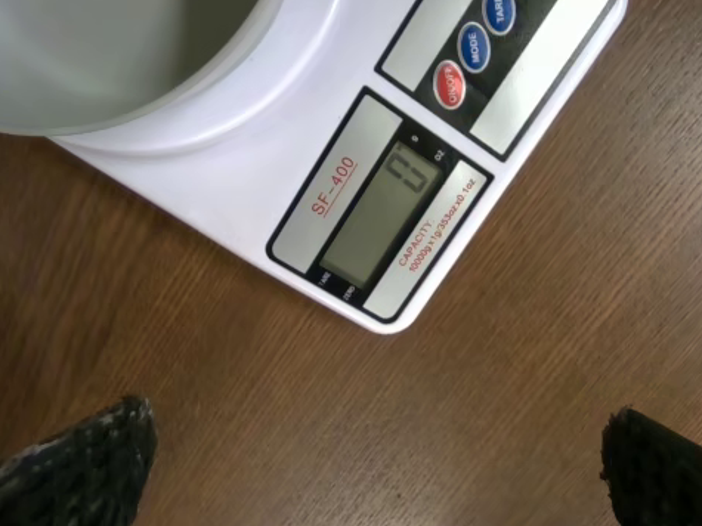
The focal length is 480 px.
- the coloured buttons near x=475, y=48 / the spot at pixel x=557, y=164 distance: 5.7 cm
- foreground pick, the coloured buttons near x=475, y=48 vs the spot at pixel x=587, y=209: the coloured buttons near x=475, y=48
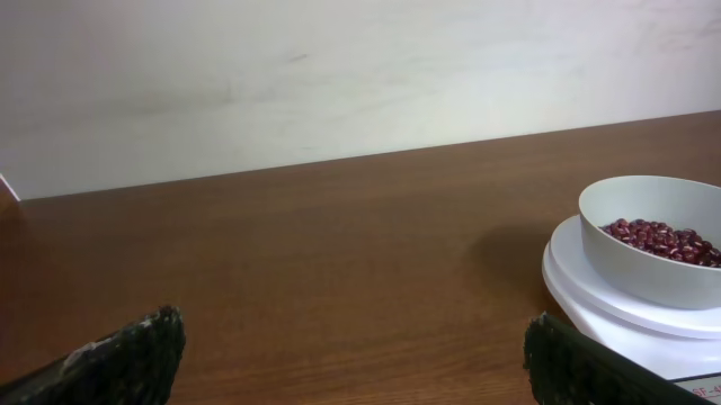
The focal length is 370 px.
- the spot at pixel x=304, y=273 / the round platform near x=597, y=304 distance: 25.6 cm
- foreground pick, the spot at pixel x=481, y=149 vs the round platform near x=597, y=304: the round platform near x=597, y=304
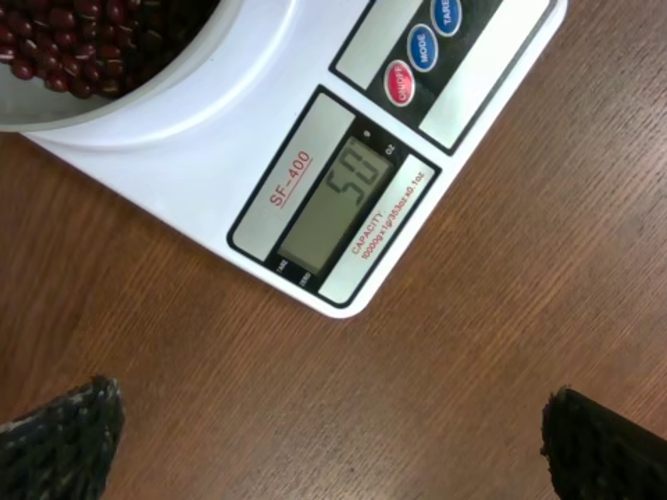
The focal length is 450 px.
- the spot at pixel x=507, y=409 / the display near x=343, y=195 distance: 12.8 cm
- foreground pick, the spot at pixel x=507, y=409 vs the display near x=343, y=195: the display near x=343, y=195
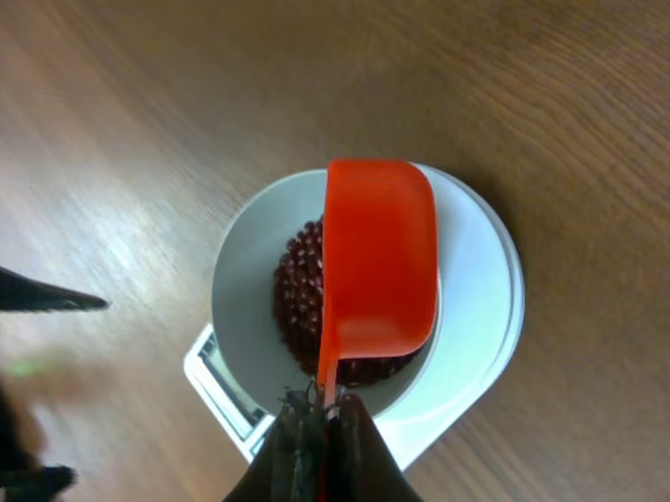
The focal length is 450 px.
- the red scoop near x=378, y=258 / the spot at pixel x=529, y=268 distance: 16.9 cm
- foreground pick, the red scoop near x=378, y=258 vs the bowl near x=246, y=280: the red scoop
